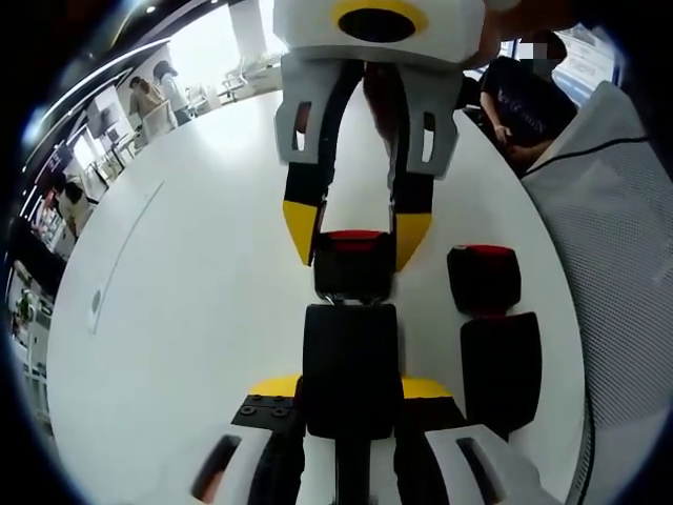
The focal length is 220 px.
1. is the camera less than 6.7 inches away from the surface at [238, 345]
yes
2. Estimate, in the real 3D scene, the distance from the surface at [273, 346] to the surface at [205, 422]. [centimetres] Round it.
About 8 centimetres apart.
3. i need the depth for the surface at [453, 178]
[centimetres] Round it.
About 21 centimetres from the camera.
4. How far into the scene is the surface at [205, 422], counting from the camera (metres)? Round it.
Close to 0.10 metres.
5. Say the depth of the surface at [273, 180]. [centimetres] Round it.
Roughly 22 centimetres.
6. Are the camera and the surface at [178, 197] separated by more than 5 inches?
yes
